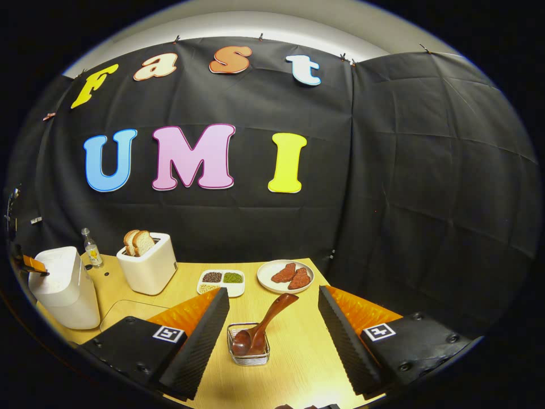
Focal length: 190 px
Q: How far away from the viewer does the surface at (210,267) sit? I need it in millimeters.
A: 623
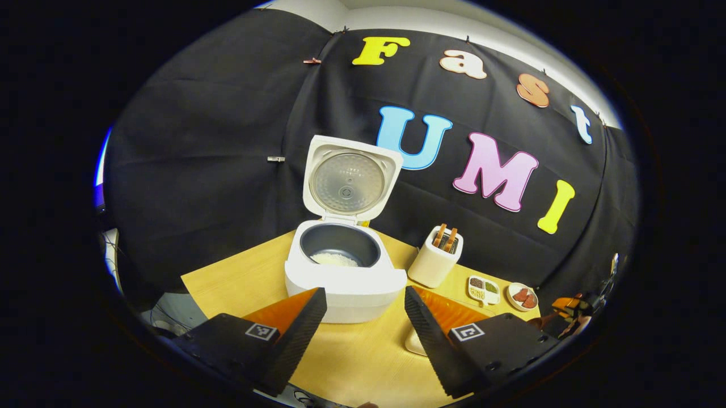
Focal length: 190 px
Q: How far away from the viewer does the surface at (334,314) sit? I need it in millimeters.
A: 289
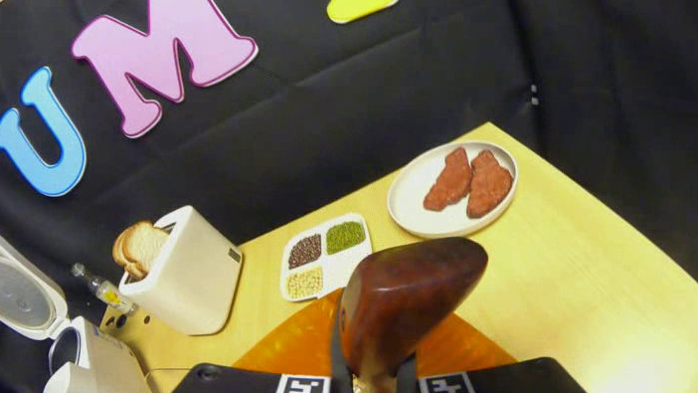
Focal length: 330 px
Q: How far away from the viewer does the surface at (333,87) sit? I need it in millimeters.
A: 587
